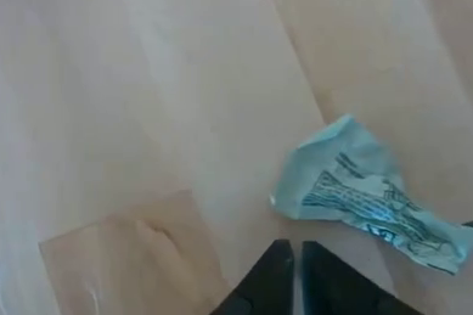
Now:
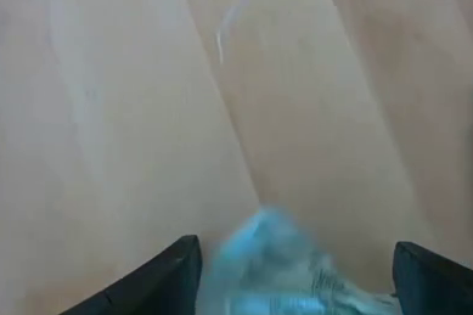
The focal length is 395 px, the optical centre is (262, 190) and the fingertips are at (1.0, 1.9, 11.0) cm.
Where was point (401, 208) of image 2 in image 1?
[464, 131]
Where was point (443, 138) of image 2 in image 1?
out of view
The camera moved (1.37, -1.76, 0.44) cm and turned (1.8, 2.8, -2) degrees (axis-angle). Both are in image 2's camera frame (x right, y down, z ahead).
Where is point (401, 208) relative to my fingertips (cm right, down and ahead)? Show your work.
Same point in image 1: (464, 131)
Lens distortion: small
Corrected for the turn = (464, 131) rotated by (-1.8, -2.8, 2) degrees = (441, 151)
Shift in y = 151 - 208 = -57 px
Pixels from centre = 151 - 190 = -39 px
Depth = (focal length * move down - pixels from centre * move ahead) / shift = (395 * (-1.76) - (-39) * 0.44) / (-57) = (-695.2 - (-17.16)) / (-57) = -678.04 / (-57) = 11.9 cm
Right of the camera = (x - centre x) * depth / focal length = (401 - 262) * 11.9 / 395 = 4.2 cm
Down from the camera = (y - centre y) * depth / focal length = (208 - 190) * 11.9 / 395 = 0.5 cm
Offset = (right, down, depth) - fingertips = (4.2, 0.5, 11.9) - (1.0, 1.9, 11.0) = (3.2, -1.4, 0.9) cm
Between the fingers? maybe
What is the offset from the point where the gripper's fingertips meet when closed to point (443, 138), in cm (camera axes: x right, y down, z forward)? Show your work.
Same point in image 1: out of view, so can't triangulate
Depth by eye ~ 11.9 cm
Right of the camera = (x - centre x) * depth / focal length = (443 - 262) * 11.9 / 395 = 5.5 cm
Down from the camera = (y - centre y) * depth / focal length = (138 - 190) * 11.9 / 395 = -1.6 cm
Offset = (right, down, depth) - fingertips = (5.5, -1.6, 11.9) - (1.0, 1.9, 11.0) = (4.5, -3.5, 0.9) cm
Between the fingers? no
